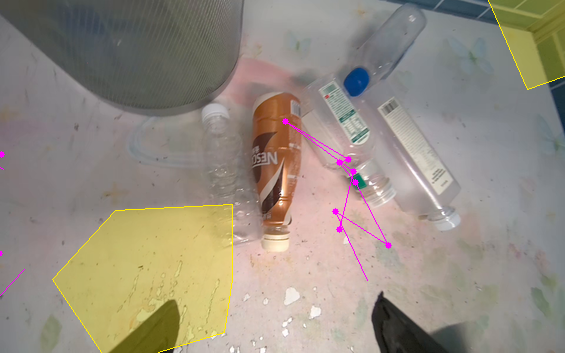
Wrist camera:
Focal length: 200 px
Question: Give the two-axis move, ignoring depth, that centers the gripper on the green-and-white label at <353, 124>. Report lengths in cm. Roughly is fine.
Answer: Slide 10 cm right and 5 cm up.

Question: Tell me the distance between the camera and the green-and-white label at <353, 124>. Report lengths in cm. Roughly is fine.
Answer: Somewhere near 23 cm.

